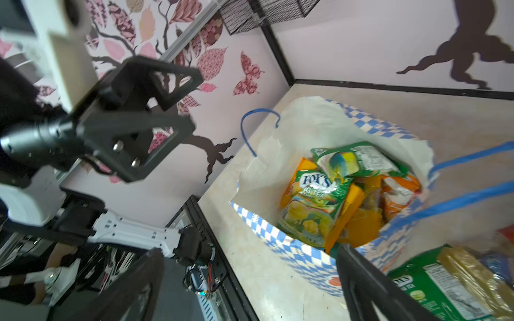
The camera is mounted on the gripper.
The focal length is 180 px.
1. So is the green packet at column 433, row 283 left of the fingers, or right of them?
To line up with the green packet at column 433, row 283, the gripper must shift right.
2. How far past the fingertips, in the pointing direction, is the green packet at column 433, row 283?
The approach-axis offset between the TCP and the green packet at column 433, row 283 is 4.4 in.
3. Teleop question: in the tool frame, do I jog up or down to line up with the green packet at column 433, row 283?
In the tool frame, the vertical direction toward the green packet at column 433, row 283 is down.
